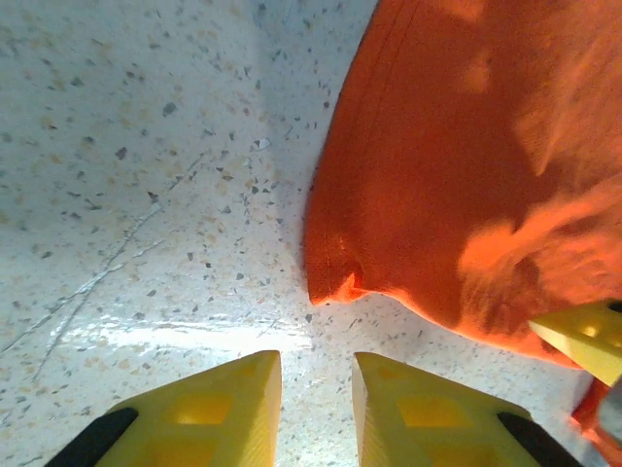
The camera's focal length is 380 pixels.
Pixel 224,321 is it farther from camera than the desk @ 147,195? yep
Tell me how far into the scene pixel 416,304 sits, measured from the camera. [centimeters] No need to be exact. 16cm
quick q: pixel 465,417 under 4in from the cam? yep
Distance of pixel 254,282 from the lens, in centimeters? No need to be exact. 14cm
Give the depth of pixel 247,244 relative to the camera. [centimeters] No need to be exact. 14cm
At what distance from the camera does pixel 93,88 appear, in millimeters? 101mm
